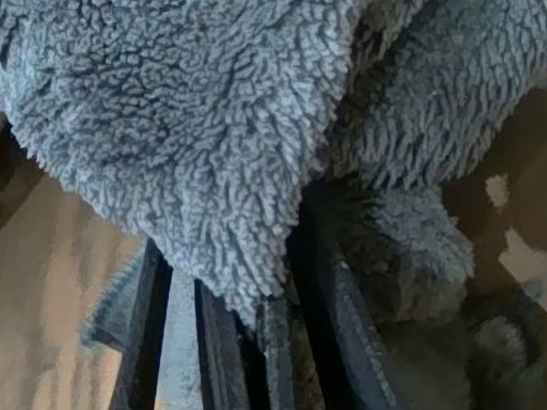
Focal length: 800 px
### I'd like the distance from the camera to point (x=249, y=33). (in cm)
About 10.7 centimeters from the camera.

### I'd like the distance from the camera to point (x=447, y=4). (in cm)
About 12.4 centimeters from the camera.

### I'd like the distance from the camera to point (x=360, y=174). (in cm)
About 12.6 centimeters from the camera.

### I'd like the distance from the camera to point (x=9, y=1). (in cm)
About 11.1 centimeters from the camera.

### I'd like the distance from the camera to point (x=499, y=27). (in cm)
About 12.4 centimeters from the camera.

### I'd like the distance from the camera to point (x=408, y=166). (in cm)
About 12.6 centimeters from the camera.

